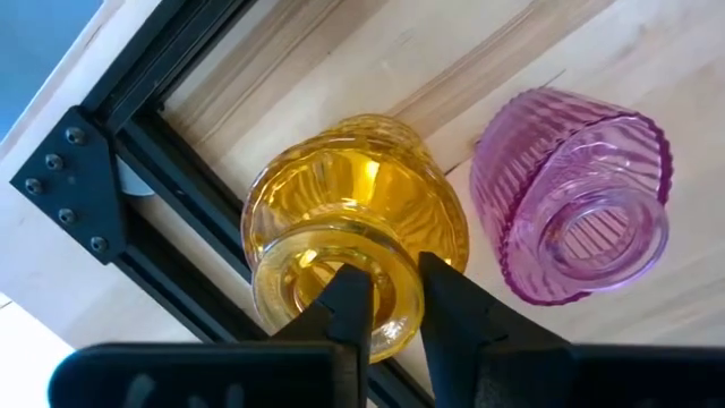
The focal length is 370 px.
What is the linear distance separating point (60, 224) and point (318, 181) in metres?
0.165

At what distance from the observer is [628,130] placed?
0.102 m

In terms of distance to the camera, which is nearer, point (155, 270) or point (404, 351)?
point (155, 270)

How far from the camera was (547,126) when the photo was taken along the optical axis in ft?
0.395

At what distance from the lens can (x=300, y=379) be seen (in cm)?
3.5

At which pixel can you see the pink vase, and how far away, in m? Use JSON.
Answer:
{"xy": [572, 204], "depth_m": 0.106}

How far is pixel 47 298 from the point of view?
243 millimetres

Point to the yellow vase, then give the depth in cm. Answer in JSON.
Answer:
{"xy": [352, 215], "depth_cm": 10.3}

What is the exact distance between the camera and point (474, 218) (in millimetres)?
189

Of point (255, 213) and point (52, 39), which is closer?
point (255, 213)

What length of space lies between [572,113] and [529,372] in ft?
0.332

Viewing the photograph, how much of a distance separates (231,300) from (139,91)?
126 mm

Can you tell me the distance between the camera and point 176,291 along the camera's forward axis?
0.204 m

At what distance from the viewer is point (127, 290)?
23.1cm

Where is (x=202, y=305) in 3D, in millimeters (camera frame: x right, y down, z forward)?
(-93, 56, 208)

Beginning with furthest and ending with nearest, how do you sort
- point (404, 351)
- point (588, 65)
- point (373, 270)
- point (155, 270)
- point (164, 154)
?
1. point (404, 351)
2. point (155, 270)
3. point (164, 154)
4. point (588, 65)
5. point (373, 270)

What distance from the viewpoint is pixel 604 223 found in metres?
0.107

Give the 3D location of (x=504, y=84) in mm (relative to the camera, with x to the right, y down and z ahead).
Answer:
(62, -54, 162)

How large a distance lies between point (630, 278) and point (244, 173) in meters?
0.171
